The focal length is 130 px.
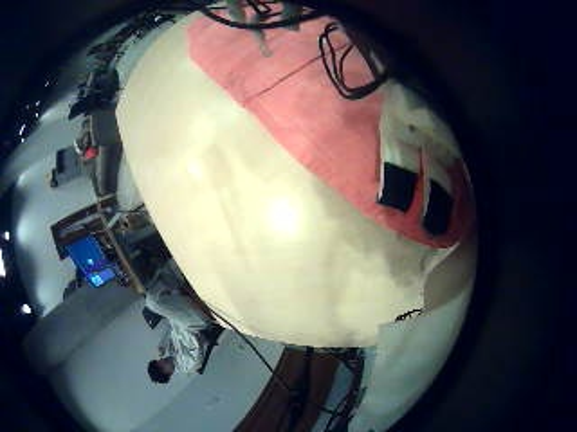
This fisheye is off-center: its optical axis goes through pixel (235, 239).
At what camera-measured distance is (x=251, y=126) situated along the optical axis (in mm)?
102

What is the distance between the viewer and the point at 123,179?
204.4 centimetres

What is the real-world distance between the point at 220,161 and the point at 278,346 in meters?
1.800

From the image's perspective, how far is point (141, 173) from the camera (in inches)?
9.41

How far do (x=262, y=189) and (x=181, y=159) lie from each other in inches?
4.97

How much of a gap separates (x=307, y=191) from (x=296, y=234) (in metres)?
0.044

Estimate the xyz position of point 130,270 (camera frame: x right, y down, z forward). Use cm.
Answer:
(-70.6, 21.2, 74.9)

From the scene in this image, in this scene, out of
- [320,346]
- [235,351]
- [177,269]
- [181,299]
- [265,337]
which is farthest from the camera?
[235,351]

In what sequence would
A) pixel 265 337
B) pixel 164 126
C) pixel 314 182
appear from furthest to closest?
pixel 265 337, pixel 164 126, pixel 314 182

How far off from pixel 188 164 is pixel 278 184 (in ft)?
0.405

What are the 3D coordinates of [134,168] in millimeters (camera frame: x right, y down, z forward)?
(-242, -171, 249)

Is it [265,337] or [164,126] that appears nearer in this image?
[164,126]

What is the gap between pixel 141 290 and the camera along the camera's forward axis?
77.1cm

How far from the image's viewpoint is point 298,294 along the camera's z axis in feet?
0.530

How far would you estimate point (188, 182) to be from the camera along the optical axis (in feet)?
0.580

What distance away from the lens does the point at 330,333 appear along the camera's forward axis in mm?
159

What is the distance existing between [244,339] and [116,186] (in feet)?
13.070

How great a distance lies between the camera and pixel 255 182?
12.8 centimetres

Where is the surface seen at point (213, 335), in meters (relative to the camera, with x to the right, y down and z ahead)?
(-0.195, 0.847, 1.018)

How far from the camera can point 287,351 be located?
1137mm

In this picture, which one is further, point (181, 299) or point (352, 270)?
point (181, 299)

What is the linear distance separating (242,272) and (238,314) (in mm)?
135

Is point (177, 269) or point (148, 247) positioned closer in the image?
point (177, 269)
